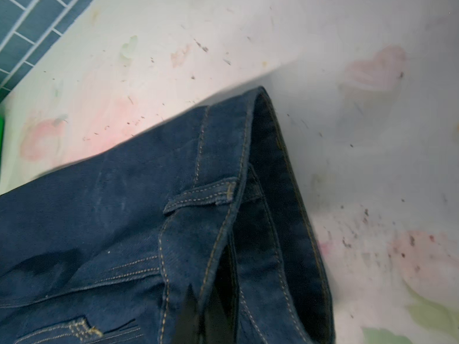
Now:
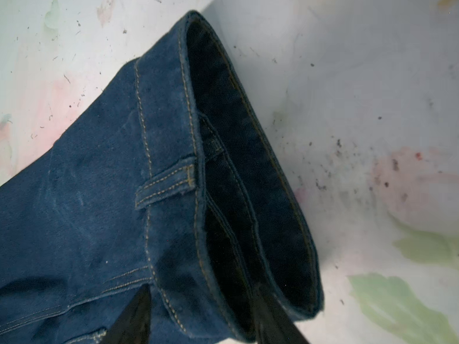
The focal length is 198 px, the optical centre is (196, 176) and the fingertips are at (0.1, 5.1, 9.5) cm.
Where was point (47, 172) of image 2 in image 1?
[97, 173]
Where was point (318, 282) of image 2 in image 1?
[331, 323]
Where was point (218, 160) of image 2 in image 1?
[256, 202]
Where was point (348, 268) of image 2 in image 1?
[362, 319]
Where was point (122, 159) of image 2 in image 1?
[165, 177]
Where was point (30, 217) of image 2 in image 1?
[66, 208]
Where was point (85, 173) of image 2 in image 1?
[135, 183]
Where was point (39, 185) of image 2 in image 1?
[82, 182]
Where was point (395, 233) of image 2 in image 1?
[406, 297]
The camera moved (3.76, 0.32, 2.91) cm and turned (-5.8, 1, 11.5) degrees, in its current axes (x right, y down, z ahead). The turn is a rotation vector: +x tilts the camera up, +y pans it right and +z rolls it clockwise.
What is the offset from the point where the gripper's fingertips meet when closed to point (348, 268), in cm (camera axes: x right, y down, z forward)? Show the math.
Same point in image 1: (362, 319)
Lens distortion: small
Corrected for the turn = (362, 319) rotated by (5.8, -1, -11.5) degrees = (369, 257)
Parallax in x = 369 - 348 = 21 px
Pixels from centre = 369 - 196 = 173 px
Depth = (focal length * move right - pixels from centre * move ahead) / parallax = (198 * 3.76 - 173 * 2.91) / 21 = (744.48 - 503.43) / 21 = 241.05 / 21 = 11.5 cm
Right of the camera: about 8.8 cm
Down from the camera: about 5.0 cm
Offset = (right, down, depth) - fingertips = (8.8, 5.0, 11.5) - (0.1, 5.1, 9.5) = (8.7, -0.1, 2.0) cm
Between the fingers? no
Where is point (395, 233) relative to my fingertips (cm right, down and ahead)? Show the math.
Same point in image 1: (406, 297)
Lens distortion: small
Corrected for the turn = (406, 297) rotated by (5.8, -1, -11.5) degrees = (407, 229)
Parallax in x = 407 - 395 = 12 px
Pixels from centre = 407 - 196 = 211 px
Depth = (focal length * move right - pixels from centre * move ahead) / parallax = (198 * 3.76 - 211 * 2.91) / 12 = (744.48 - 614.01) / 12 = 130.47 / 12 = 10.9 cm
Right of the camera: about 11.0 cm
Down from the camera: about 2.9 cm
Offset = (right, down, depth) - fingertips = (11.0, 2.9, 10.9) - (0.1, 5.1, 9.5) = (10.9, -2.2, 1.4) cm
Between the fingers? no
